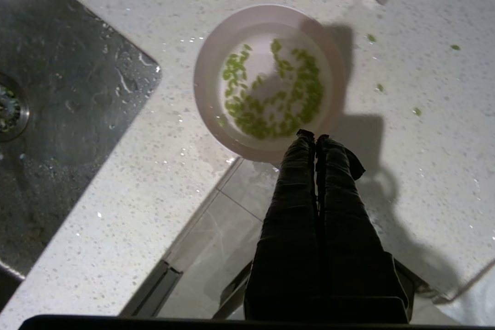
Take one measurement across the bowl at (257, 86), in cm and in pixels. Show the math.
Real span ~ 13.5 cm
Endpoints: (202, 118), (335, 42)
Span in the image = sqrt((335 - 202)**2 + (118 - 42)**2) = 153 px
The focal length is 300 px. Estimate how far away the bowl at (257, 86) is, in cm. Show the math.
Depth = focal length * real span / span in the image = 300 * 13.5 / 153 = 26.5 cm
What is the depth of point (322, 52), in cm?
26.8
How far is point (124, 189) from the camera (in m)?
0.31
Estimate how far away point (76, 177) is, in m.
0.30
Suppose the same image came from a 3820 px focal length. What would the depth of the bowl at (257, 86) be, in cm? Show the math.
Depth = focal length * real span / span in the image = 3820 * 13.5 / 153 = 337.1 cm
